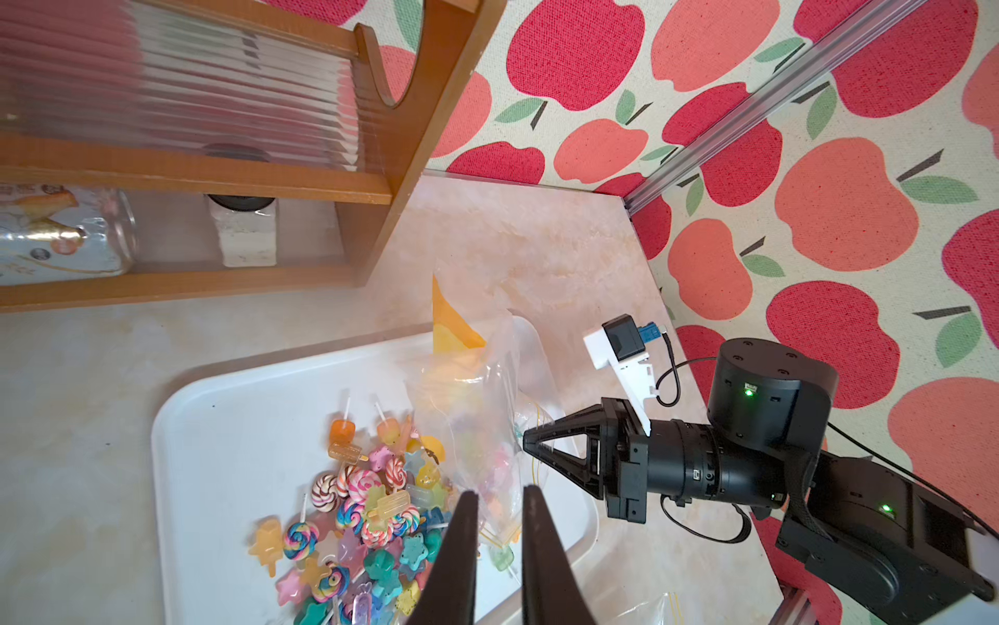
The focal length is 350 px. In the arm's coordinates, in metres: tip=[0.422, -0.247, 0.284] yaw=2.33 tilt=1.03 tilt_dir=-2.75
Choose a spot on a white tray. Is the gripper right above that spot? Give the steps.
White tray: at (241, 428)
Going straight down, the gripper lands at: (340, 495)
Error right in the image ~ -0.082 m
Error up in the image ~ 0.046 m
Image right, in the arm's axes = (cos(yaw), sin(yaw)) = (cos(2.33), sin(2.33)) = (-0.688, 0.725)
Image up, in the arm's axes = (-sin(yaw), cos(yaw)) = (-0.725, -0.688)
Move = error right * image right + error up * image up = -0.082 * (-0.688, 0.725) + 0.046 * (-0.725, -0.688) = (0.023, -0.091) m
Target = tip + move = (0.422, -0.247) + (0.023, -0.091) = (0.445, -0.338) m
Length of the move = sqrt(0.023**2 + (-0.091)**2) = 0.094 m
Lined up (within 0.02 m)? 0.094 >= 0.02, so no
